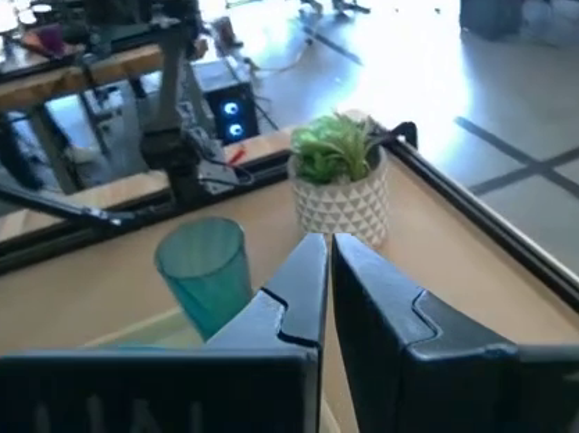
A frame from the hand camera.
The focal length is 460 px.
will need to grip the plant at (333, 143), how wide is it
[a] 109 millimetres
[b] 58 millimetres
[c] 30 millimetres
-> a
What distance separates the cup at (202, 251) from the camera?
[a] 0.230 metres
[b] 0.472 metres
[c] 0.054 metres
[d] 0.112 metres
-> b
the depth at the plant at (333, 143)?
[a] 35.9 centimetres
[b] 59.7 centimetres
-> b
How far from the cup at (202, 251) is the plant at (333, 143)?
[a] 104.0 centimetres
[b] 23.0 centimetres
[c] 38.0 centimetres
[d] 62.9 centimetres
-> b
